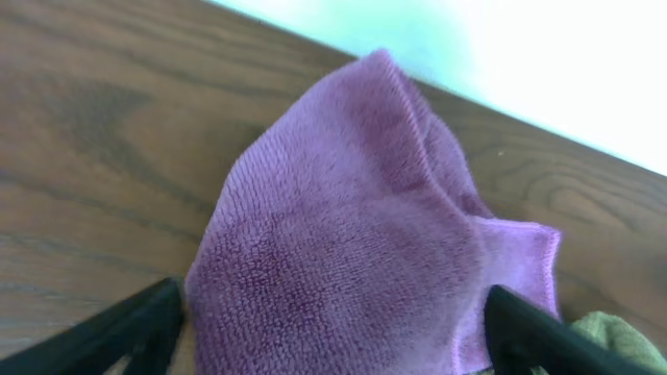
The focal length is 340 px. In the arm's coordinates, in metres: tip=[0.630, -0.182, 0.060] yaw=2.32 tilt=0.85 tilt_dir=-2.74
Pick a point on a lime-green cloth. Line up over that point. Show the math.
Lime-green cloth: pixel (600, 327)
Spot straight below the gripper: (277, 309)
Offset right in the image ≈ 0.187 m
Offset up in the image ≈ -0.009 m
Image right, in the arm's axes = (cos(yaw), sin(yaw)) = (cos(2.32), sin(2.32)) = (-0.681, 0.732)
Image up, in the arm's axes = (-sin(yaw), cos(yaw)) = (-0.732, -0.681)
Move = offset right × image right + offset up × image up = 0.187 × (-0.681, 0.732) + (-0.009) × (-0.732, -0.681) = (-0.121, 0.143) m
New position = tip + move = (0.630, -0.182) + (-0.121, 0.143) = (0.509, -0.039) m
Distance to move = √((-0.121)² + 0.143²) = 0.187 m
Already lined up (within 0.02 m)? 0.187 ≥ 0.02, so no
